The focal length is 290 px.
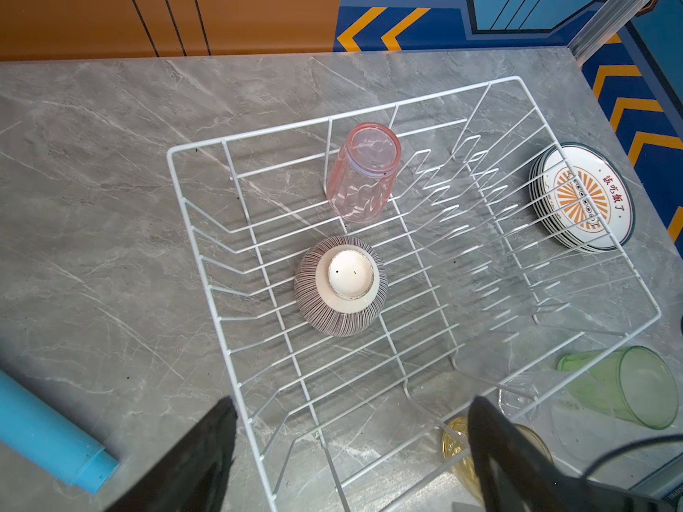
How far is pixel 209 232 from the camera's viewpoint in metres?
0.366

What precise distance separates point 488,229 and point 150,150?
488mm

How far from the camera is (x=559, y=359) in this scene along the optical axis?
40.6 cm

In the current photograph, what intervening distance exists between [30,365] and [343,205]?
0.355 m

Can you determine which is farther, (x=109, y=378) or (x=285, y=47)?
(x=285, y=47)

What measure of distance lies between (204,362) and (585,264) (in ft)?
1.899

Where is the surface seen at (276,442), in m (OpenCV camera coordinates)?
(-0.070, 0.191, 0.320)

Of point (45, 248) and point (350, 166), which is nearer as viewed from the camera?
point (350, 166)

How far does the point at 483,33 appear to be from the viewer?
55.4 centimetres

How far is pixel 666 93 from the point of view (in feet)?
1.719

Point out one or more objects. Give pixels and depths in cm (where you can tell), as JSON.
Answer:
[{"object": "striped bowl", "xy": [339, 286], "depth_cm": 29.4}, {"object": "dish rack", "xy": [330, 118]}]

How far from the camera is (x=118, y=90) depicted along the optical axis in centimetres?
39.3

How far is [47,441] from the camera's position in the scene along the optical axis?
26.4 centimetres

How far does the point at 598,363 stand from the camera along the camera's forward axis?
33.5 centimetres

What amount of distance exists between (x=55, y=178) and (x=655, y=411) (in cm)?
73.2

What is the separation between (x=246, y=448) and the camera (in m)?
0.314

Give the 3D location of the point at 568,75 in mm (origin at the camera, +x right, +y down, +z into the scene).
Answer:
(484, -358, 582)
